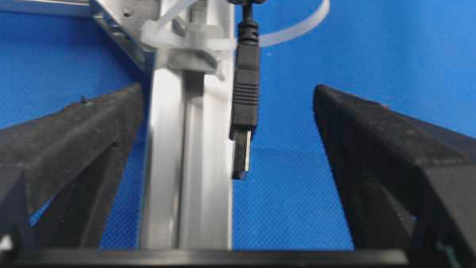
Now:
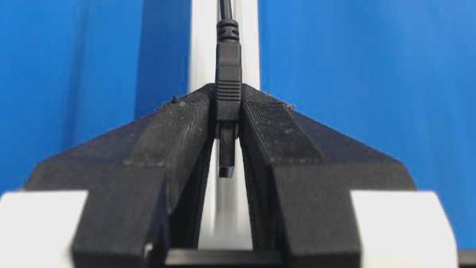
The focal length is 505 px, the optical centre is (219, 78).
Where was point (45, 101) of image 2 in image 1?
out of view
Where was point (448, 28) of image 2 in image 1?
out of view
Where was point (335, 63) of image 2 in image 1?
out of view
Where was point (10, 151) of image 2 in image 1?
out of view
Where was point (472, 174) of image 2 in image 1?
out of view
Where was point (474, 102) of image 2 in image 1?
out of view
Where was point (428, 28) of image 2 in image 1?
out of view
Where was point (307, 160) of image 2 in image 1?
on the gripper
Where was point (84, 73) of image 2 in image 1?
out of view
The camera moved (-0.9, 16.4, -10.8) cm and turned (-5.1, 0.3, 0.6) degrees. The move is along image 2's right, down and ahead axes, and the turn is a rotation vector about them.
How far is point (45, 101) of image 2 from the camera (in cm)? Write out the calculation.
In image 1: out of view, so can't triangulate
Depth ≈ 21.4 cm
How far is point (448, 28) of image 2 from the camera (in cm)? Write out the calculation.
In image 1: out of view, so can't triangulate
Depth ≈ 25.6 cm
